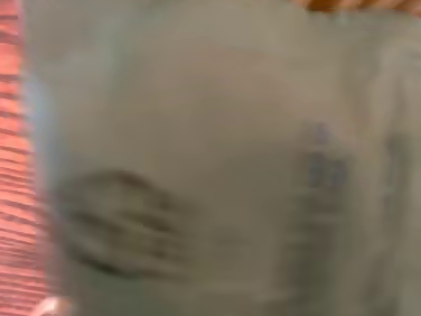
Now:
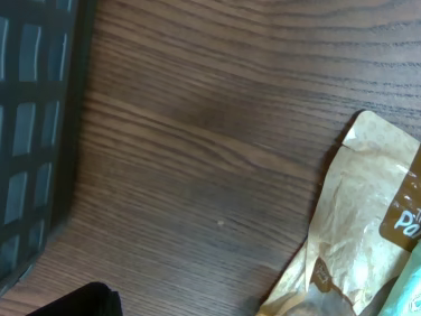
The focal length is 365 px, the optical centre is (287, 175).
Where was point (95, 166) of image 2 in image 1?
out of view
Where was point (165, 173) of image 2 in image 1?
out of view
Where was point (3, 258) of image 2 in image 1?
out of view
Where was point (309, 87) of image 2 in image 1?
out of view
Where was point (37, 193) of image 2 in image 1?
out of view
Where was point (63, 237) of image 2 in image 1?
out of view
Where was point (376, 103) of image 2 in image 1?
out of view
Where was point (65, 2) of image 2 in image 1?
out of view
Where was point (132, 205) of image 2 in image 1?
out of view
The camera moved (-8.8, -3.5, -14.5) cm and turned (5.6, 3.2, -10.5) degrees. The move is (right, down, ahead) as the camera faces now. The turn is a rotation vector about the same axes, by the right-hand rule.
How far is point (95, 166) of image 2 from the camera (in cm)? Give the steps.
In image 1: out of view, so can't triangulate
Depth ≈ 25.5 cm
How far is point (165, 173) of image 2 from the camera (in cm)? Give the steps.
In image 1: out of view, so can't triangulate
Depth ≈ 25.3 cm
